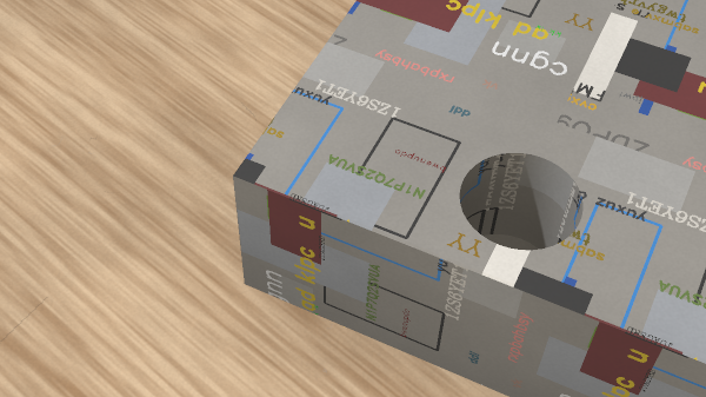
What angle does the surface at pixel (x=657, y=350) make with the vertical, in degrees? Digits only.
1

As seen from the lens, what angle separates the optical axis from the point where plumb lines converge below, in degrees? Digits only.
38

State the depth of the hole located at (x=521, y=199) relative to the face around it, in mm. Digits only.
32

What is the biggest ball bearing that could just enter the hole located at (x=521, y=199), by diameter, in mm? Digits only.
28

